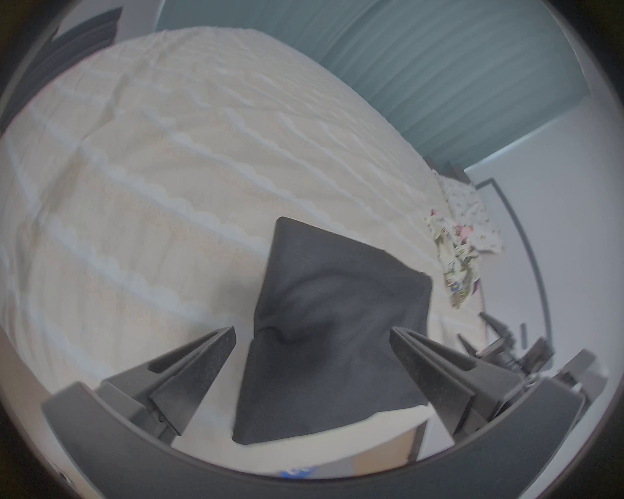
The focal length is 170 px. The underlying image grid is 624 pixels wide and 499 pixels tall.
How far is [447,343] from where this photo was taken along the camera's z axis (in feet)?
1.09

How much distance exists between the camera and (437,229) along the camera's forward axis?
18.62 inches

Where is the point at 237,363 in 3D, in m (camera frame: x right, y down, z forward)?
(-0.059, 0.091, 0.112)

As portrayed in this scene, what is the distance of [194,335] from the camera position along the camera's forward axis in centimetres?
10.4

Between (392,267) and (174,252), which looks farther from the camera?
(392,267)

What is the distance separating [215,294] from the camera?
124 mm

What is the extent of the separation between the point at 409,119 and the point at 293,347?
1727mm

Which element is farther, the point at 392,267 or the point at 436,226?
the point at 436,226

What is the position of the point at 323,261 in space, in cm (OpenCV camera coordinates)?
(1.2, 1.1, 16.7)

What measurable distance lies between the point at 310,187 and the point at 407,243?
256 mm

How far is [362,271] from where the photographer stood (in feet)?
0.66

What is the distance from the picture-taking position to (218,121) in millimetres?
174

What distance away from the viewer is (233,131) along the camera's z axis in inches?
7.18

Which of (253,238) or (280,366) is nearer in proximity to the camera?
(280,366)

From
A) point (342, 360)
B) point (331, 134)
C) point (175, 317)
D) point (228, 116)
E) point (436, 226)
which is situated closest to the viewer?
point (175, 317)

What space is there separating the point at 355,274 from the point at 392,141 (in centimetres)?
79.8

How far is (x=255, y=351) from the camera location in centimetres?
10.7

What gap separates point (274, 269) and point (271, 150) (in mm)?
170

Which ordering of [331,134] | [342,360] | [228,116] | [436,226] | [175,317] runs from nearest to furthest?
[175,317], [342,360], [228,116], [331,134], [436,226]

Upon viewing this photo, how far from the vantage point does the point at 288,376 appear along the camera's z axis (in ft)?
0.36

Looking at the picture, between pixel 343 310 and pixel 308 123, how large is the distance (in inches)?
13.38

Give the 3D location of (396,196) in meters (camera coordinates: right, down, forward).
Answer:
(0.222, -0.139, 0.399)

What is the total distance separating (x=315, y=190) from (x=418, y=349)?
216 mm
